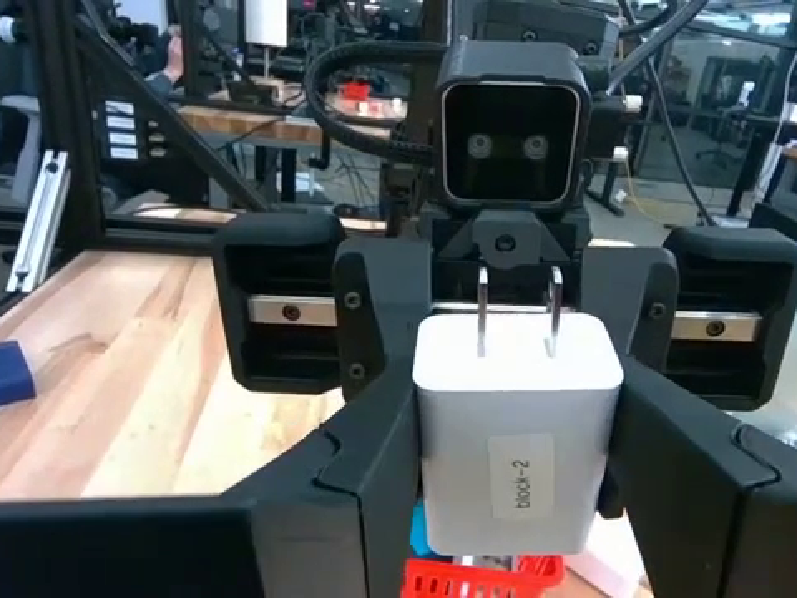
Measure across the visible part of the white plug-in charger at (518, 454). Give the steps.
True size ≈ 4.9 cm
Edge pixels: (518, 314), (518, 553)
Size in pixels = 553 − 314 = 239 px
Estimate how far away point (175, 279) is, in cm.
56.0
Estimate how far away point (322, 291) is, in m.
0.18
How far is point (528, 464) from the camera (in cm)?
9.9
